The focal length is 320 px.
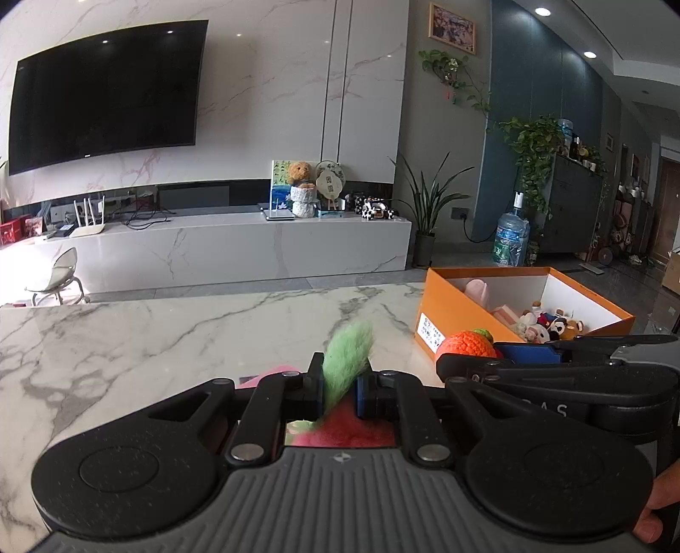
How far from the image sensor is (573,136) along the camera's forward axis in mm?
2279

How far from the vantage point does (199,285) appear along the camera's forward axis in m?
1.513

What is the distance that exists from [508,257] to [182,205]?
7.392 ft

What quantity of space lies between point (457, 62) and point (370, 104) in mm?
807

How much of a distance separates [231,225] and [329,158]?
70.6 cm

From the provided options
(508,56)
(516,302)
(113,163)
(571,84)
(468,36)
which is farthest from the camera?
(571,84)

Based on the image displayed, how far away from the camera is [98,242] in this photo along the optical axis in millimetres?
1217

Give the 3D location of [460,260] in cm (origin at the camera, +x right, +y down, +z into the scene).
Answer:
(87.1, -17.9, 222.2)

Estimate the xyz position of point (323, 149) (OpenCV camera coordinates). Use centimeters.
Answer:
(-10.6, -78.1, 172.0)

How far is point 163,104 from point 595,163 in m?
3.658

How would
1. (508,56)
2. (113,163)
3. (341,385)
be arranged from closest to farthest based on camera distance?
(341,385), (113,163), (508,56)

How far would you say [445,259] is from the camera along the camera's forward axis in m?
2.211

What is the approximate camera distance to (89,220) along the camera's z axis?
1299 millimetres

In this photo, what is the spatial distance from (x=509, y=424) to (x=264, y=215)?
168.7 centimetres

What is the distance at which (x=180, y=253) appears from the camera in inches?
55.74

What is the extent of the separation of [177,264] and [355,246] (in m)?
0.953

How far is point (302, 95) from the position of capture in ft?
5.072

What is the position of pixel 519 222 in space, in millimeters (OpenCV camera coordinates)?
(1330, -463, 2084)

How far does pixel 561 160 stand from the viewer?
2031 millimetres

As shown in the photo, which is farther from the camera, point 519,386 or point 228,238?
point 228,238

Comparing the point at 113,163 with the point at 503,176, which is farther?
the point at 503,176

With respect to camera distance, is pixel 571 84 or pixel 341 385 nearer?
pixel 341 385

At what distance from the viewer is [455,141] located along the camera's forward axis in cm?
201.0
